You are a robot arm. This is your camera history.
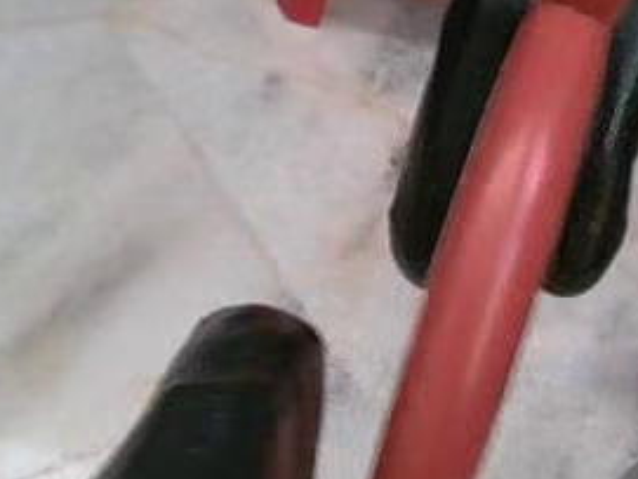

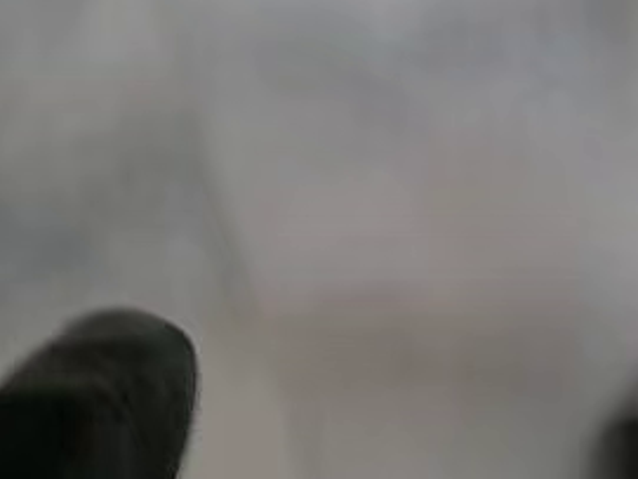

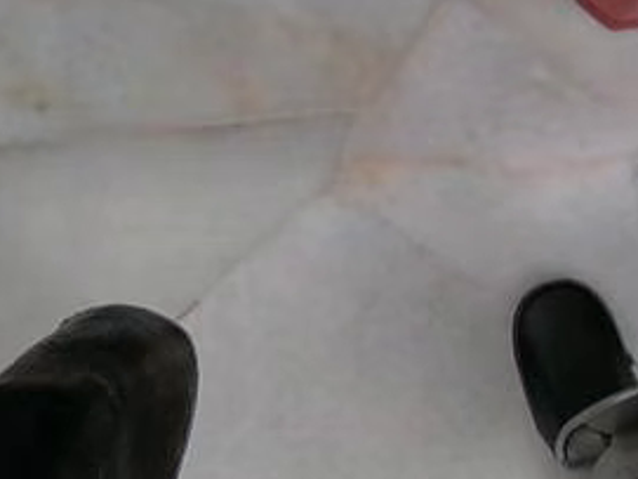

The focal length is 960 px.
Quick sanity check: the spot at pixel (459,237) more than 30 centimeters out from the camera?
yes
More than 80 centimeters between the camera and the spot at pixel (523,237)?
no
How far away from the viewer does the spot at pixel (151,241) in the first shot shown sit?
From where the picture was taken, the spot at pixel (151,241) in the first shot shown is about 97.1 centimeters away.
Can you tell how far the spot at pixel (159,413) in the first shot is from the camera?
Relative to the camera, the spot at pixel (159,413) in the first shot sits at a depth of 7.6 centimeters.
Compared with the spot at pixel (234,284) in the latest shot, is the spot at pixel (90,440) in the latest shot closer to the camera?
yes
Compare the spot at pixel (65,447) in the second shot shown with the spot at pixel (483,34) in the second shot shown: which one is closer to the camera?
When the spot at pixel (65,447) in the second shot shown and the spot at pixel (483,34) in the second shot shown are compared by distance to the camera, the closer is the spot at pixel (65,447) in the second shot shown.
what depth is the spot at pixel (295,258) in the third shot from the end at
The camera sees the spot at pixel (295,258) in the third shot from the end at a depth of 96.3 centimeters.
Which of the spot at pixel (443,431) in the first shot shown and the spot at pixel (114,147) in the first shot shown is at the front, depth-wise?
Comparing the spot at pixel (443,431) in the first shot shown with the spot at pixel (114,147) in the first shot shown, the nearer to the camera is the spot at pixel (443,431) in the first shot shown.
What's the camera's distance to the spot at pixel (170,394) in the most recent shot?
The spot at pixel (170,394) in the most recent shot appears at a camera distance of 9.4 centimeters.
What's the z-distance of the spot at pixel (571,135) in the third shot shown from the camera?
Looking through the camera, the spot at pixel (571,135) in the third shot shown is about 61.8 centimeters away.
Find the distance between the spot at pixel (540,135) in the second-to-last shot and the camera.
The photo places the spot at pixel (540,135) in the second-to-last shot at a depth of 57.9 centimeters.
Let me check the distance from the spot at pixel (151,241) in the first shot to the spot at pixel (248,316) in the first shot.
Measured in 3D, the distance from the spot at pixel (151,241) in the first shot to the spot at pixel (248,316) in the first shot is 89.9 centimeters.
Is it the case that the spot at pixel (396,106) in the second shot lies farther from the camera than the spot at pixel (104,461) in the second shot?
yes
